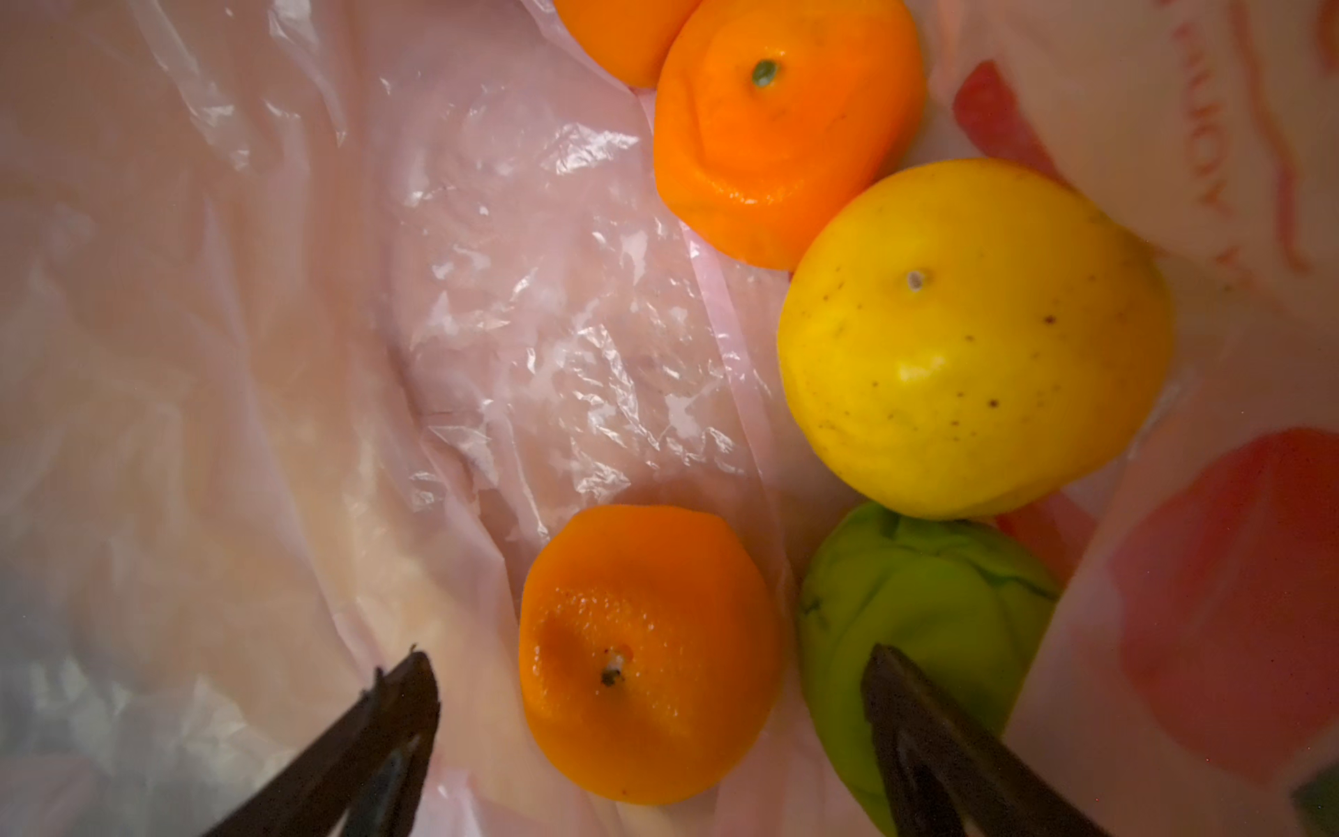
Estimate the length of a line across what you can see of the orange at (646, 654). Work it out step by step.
True size ≈ 7.3 cm
Edges: (519, 653), (784, 657)
Apparent size = √((784 - 519)² + (657 - 653)²) = 265 px
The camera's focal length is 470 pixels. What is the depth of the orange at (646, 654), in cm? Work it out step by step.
Distance = focal length × true size / apparent size = 470 × 7.3 / 265 = 12.9 cm
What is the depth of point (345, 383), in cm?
19.4
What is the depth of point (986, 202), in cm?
9.4
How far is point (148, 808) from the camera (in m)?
0.199
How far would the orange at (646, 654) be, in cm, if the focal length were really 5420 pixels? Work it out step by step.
Distance = focal length × true size / apparent size = 5420 × 7.3 / 265 = 149.3 cm
